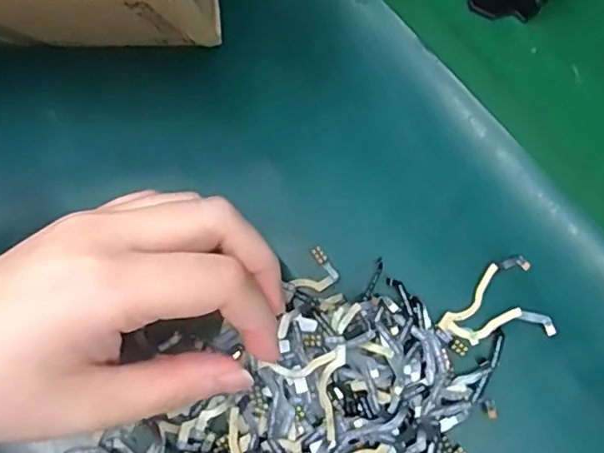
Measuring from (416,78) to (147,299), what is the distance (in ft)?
0.552

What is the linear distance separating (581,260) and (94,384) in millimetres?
205

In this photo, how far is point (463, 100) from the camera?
0.888 feet

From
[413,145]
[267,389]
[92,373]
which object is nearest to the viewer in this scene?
[92,373]

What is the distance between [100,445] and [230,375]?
77mm

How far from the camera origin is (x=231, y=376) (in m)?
0.212

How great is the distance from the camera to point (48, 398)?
0.192 meters

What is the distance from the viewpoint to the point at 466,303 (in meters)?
0.253

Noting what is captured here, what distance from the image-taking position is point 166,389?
0.205m

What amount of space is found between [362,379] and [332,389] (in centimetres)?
1.3

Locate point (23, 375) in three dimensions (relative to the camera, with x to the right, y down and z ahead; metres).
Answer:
(-0.087, 0.047, 0.186)

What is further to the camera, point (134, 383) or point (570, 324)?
point (570, 324)

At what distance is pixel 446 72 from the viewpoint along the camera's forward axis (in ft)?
0.899

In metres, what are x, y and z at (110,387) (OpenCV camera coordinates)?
(-0.064, 0.054, 0.197)

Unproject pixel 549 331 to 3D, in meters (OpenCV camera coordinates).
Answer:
(0.106, 0.045, 0.245)

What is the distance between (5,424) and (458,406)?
0.552 ft

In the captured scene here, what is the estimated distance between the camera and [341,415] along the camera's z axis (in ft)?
0.784

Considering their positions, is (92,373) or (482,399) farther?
(482,399)

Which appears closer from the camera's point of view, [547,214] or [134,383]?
[134,383]

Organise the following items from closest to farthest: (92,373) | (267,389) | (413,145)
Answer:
(92,373), (267,389), (413,145)

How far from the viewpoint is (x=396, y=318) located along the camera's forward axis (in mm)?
247

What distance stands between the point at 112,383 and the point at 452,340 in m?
0.138

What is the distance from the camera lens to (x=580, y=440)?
0.243 meters
